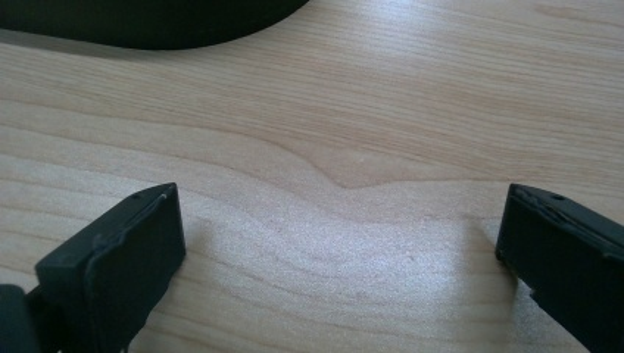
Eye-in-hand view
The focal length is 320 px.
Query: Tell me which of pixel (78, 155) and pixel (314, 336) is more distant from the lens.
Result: pixel (78, 155)
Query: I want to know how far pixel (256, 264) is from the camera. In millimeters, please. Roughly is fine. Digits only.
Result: 95
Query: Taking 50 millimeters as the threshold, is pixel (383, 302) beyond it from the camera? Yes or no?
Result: yes
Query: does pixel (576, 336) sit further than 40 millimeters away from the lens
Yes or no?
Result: yes
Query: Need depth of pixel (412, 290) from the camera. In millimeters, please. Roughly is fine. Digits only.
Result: 92
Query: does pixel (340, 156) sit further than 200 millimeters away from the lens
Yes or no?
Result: no
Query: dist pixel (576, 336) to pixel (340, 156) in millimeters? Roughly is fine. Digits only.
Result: 75
